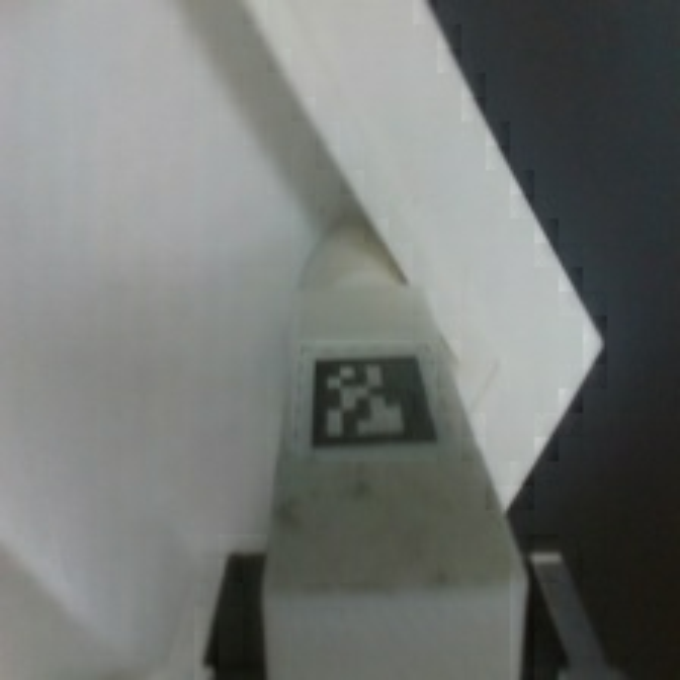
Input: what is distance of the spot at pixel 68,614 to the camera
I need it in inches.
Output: About 6.4 in.
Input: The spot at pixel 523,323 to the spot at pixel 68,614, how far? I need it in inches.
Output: About 6.1 in.
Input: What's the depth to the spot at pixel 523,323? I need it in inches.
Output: About 4.8 in.
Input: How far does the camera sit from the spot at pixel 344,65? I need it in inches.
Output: About 4.2 in.
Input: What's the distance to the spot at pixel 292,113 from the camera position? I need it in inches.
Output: About 5.2 in.
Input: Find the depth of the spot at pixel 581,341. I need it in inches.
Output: About 5.0 in.
